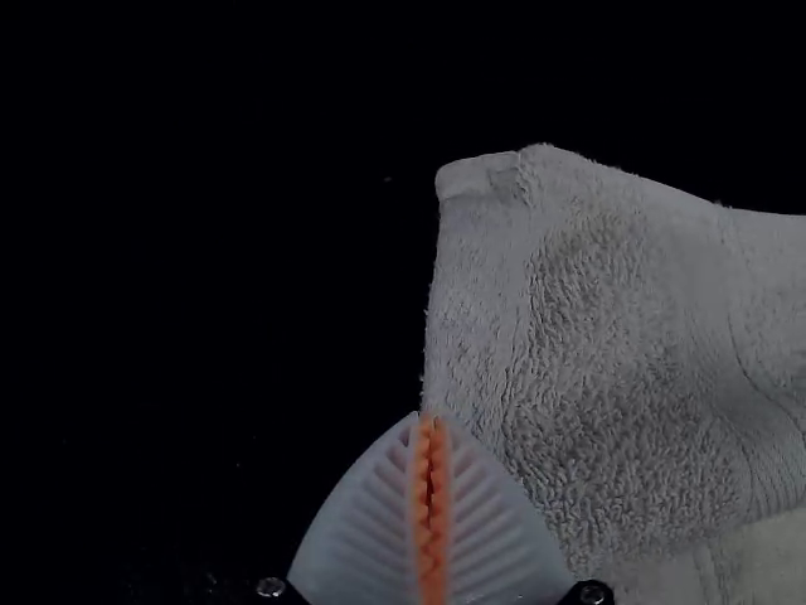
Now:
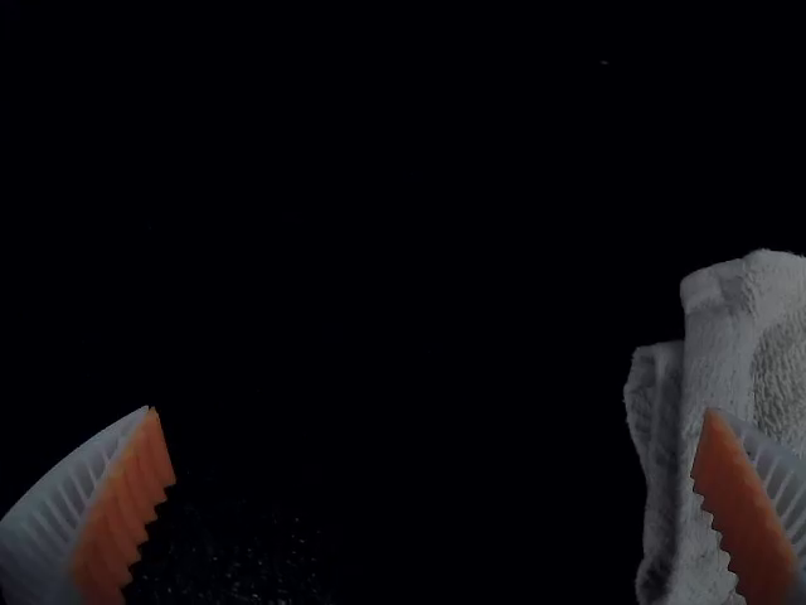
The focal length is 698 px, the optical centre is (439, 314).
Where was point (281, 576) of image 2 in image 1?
out of view
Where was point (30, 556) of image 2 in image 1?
on the gripper
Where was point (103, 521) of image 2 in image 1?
on the gripper
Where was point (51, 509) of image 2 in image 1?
on the gripper
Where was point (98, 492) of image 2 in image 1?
on the gripper
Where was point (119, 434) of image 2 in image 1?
on the gripper
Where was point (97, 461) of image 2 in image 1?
on the gripper
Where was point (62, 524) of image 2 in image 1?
on the gripper
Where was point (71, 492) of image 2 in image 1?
on the gripper
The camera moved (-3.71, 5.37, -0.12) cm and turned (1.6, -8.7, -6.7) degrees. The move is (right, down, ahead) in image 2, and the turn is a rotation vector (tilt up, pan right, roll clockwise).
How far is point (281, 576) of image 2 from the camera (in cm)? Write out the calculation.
Same point in image 1: out of view, so can't triangulate
Depth by eye ≈ 17.8 cm
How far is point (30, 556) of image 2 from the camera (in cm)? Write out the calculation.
Same point in image 1: it moves with the camera, so can't triangulate
Depth by eye ≈ 7.4 cm
